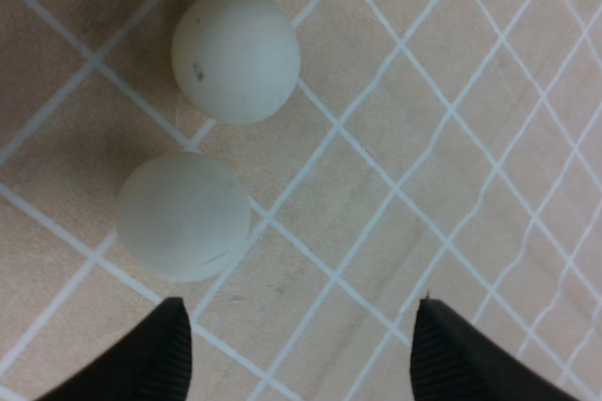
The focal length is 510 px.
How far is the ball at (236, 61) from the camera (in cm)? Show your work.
True size ≈ 3.7 cm
Edge pixels: (172, 61), (299, 61)
Apparent size = 299 - 172 = 127 px
Depth = focal length × true size / apparent size = 510 × 3.7 / 127 = 14.9 cm
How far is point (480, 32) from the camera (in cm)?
23.0
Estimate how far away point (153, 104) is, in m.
0.163
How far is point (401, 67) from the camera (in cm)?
21.0
